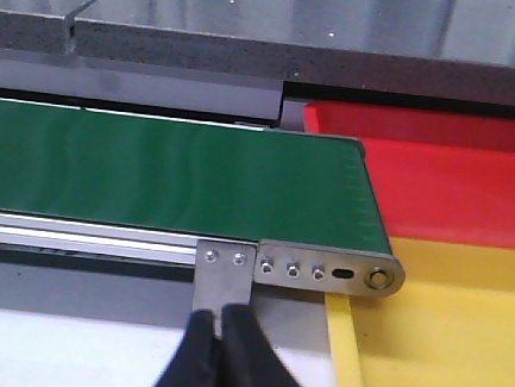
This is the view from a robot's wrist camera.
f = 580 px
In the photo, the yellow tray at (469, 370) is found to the right of the gripper.
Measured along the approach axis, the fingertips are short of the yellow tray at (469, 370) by 19 cm.
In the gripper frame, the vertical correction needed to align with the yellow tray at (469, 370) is 14 cm down.
